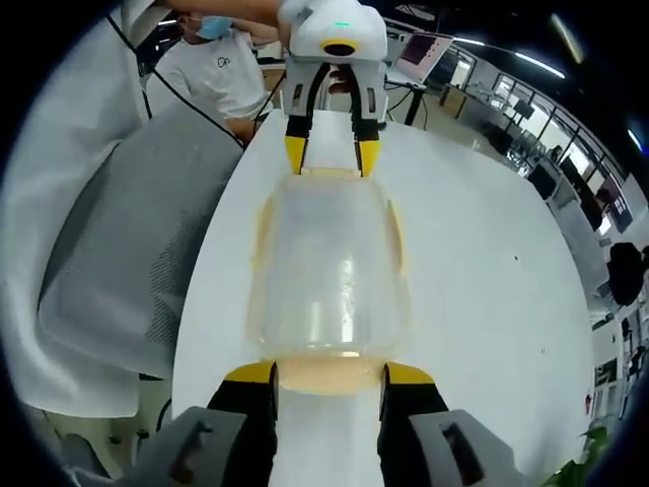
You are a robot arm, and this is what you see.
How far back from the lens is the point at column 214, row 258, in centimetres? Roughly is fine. 26 cm
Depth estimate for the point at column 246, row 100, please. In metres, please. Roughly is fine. 0.62 m
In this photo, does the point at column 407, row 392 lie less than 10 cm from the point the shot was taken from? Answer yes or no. Yes
